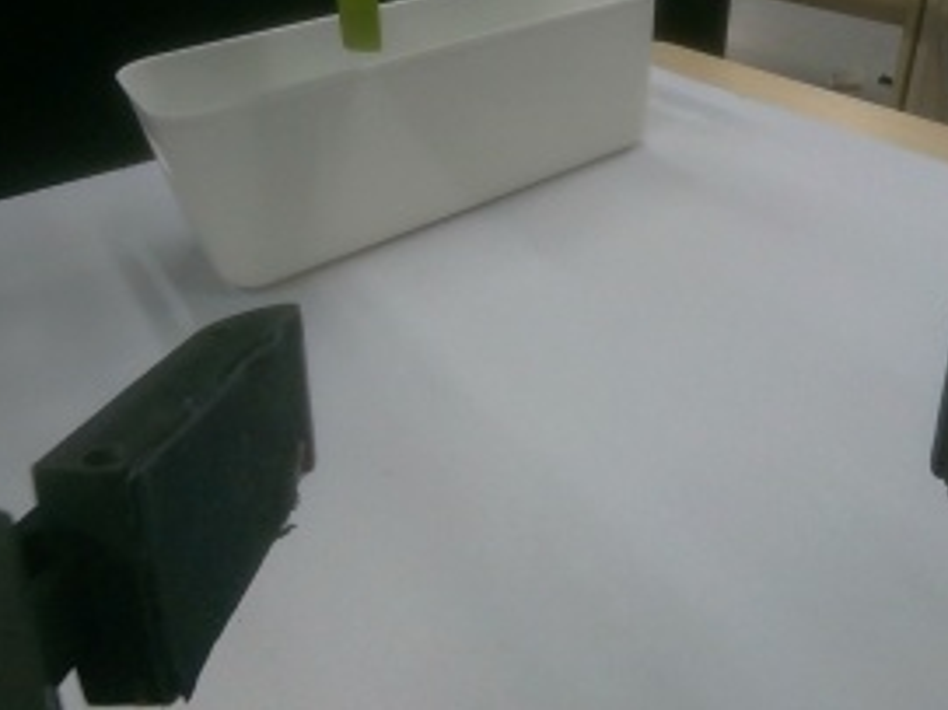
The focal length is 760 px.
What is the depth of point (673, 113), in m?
0.513
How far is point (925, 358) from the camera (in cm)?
30.3
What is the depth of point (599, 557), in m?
0.236
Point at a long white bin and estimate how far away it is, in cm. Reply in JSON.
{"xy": [323, 141], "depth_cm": 34.4}
